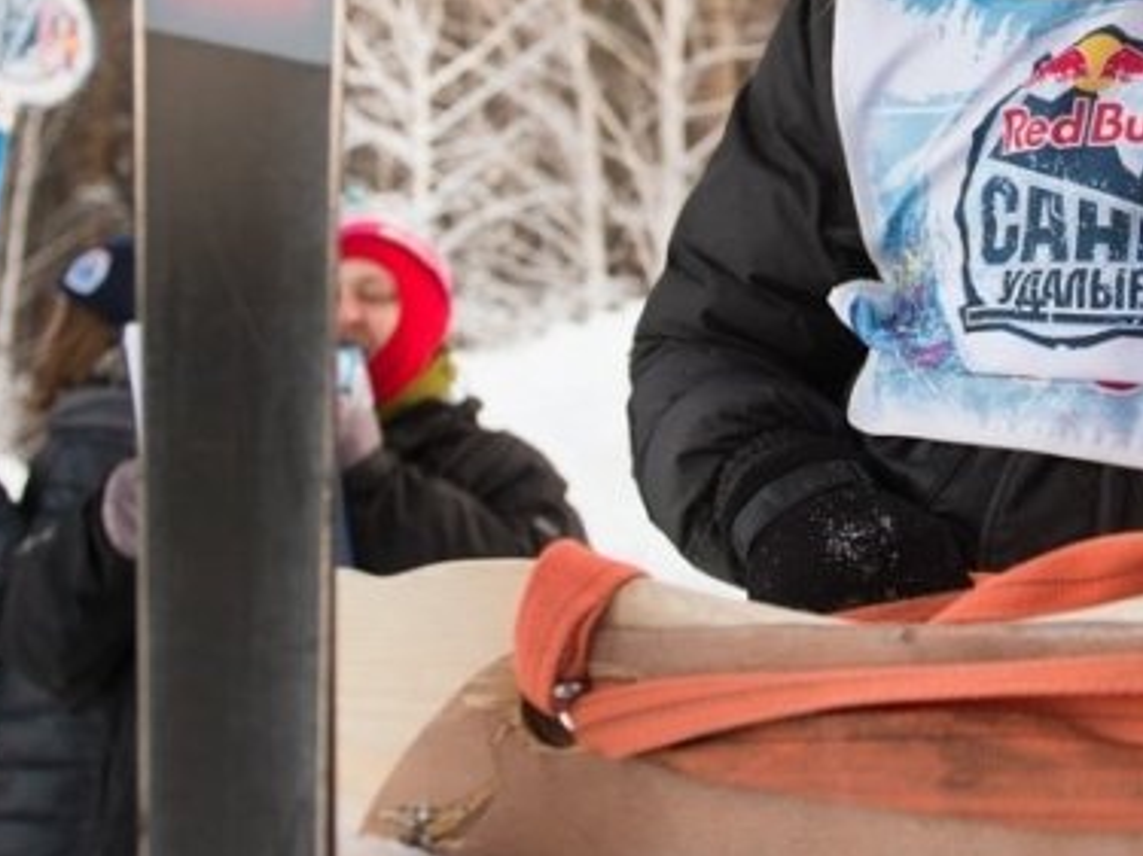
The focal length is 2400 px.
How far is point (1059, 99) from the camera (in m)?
1.55
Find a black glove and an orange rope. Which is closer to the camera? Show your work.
Black glove: pixel (851, 552), depth ≈ 143.0 cm
Orange rope: pixel (998, 699), depth ≈ 115.9 cm
Compare the depths: 115.9 < 143.0
Closer to the camera: orange rope
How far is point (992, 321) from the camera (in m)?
1.51
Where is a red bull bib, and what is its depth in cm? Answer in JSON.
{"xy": [1101, 214], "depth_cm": 150.9}
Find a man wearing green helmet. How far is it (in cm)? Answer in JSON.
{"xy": [1031, 53], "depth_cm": 157.9}
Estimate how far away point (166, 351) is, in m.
1.29
